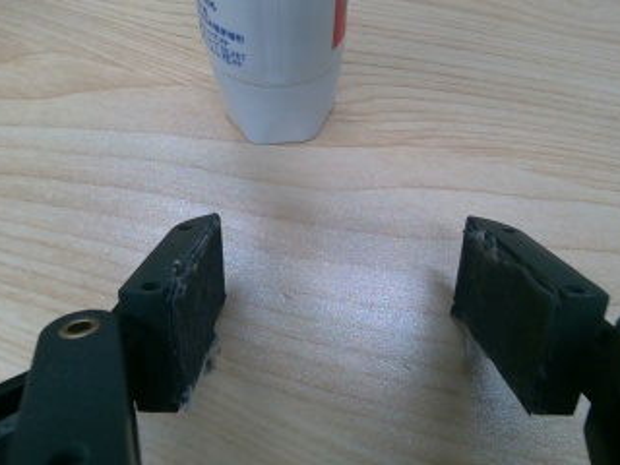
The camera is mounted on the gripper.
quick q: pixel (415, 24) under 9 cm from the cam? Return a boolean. false
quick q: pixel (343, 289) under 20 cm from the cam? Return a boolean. true
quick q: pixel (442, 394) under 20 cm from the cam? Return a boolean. true
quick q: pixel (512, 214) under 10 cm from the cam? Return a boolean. false
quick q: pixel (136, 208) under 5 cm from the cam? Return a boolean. false
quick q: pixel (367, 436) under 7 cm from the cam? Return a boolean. false
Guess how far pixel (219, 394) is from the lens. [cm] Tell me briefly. Roughly 9.8 cm.
